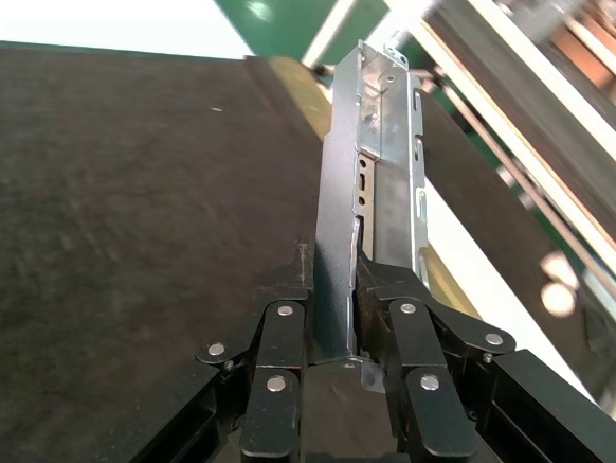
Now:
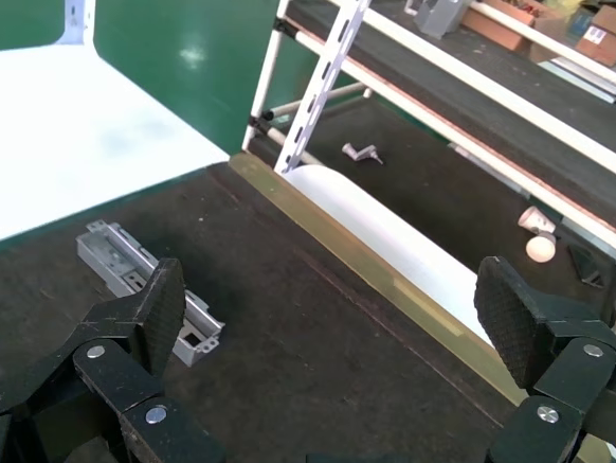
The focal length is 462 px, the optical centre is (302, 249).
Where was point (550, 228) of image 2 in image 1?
[573, 283]
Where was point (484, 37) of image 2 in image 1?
[571, 63]
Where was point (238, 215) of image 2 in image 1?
[264, 122]
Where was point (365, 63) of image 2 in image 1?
[445, 39]
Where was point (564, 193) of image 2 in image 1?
out of view
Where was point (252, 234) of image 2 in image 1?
[274, 150]
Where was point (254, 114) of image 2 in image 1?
[307, 65]
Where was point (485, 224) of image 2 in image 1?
[509, 256]
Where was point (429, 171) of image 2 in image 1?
[467, 184]
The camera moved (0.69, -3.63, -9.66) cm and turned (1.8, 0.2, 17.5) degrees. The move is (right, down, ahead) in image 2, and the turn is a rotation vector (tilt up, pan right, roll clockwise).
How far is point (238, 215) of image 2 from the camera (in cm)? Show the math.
Match in image 1: (264, 122)
Lens distortion: small
Corrected for the turn = (264, 122) rotated by (-1.8, -0.2, -17.5) degrees = (229, 155)
Parallax in y = 155 - 215 = -60 px
Pixels from centre = 155 - 249 = -94 px
Depth = (focal length * move down - pixels from centre * move ahead) / parallax = (462 * (-3.63) - (-94) * (-9.66)) / (-60) = (-1677.06 - 908.04) / (-60) = -2585.1 / (-60) = 43.1 cm
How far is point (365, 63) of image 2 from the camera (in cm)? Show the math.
Match in image 1: (445, 39)
Lens distortion: small
Corrected for the turn = (445, 39) rotated by (-1.8, -0.2, -17.5) degrees = (375, 24)
Parallax in y = 24 - 63 = -39 px
Pixels from centre = 24 - 249 = -225 px
Depth = (focal length * move down - pixels from centre * move ahead) / parallax = (462 * (-3.63) - (-225) * (-9.66)) / (-39) = (-1677.06 - 2173.5) / (-39) = -3850.56 / (-39) = 98.7 cm
